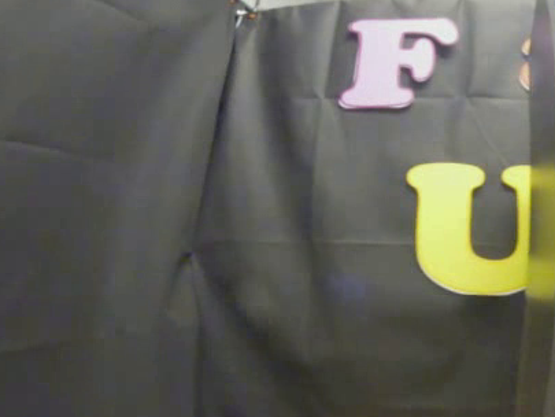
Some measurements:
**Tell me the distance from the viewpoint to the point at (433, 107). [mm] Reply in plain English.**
In this image, the depth of the point at (433, 107) is roughly 973 mm.

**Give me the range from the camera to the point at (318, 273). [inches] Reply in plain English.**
The distance between the lens and the point at (318, 273) is 37.5 in.

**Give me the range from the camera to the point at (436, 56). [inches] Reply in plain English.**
The range from the camera to the point at (436, 56) is 40.0 in.

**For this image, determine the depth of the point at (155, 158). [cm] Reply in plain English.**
From the lens, the point at (155, 158) is about 99.9 cm away.

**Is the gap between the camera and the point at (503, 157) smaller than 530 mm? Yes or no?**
no

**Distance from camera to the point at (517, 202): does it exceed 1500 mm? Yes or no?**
no

